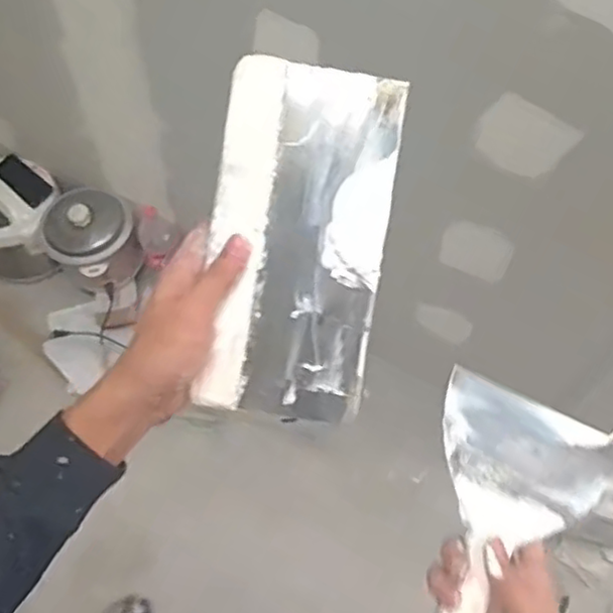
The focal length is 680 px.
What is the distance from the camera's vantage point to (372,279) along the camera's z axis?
46.7cm

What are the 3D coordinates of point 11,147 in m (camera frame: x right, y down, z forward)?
(-0.744, -0.402, 1.764)

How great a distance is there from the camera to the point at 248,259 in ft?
1.536

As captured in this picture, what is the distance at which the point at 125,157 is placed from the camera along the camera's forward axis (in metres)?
1.538

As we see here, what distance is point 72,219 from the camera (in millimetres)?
1621

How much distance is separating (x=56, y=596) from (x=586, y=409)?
112.0 cm

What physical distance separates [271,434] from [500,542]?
116.6 cm

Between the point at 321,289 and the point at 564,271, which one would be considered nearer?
the point at 321,289

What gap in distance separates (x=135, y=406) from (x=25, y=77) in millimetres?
1339

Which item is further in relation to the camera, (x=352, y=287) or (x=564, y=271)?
(x=564, y=271)

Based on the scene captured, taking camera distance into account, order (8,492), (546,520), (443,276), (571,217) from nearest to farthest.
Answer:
(8,492) → (546,520) → (571,217) → (443,276)

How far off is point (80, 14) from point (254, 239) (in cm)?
102.9

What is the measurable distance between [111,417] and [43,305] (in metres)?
1.487

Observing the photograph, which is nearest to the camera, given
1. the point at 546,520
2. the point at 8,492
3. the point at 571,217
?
the point at 8,492

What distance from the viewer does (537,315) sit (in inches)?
48.86

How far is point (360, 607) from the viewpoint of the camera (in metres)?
1.493

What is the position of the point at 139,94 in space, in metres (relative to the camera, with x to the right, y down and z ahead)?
(-0.332, -0.424, 1.377)

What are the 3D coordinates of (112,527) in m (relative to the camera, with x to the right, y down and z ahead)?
(-0.413, 0.473, 1.483)

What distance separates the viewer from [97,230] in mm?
1625

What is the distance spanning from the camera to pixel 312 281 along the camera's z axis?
478mm

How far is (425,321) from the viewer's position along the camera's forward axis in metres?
1.552

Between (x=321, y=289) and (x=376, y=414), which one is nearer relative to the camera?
(x=321, y=289)

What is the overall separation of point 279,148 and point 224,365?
0.156m
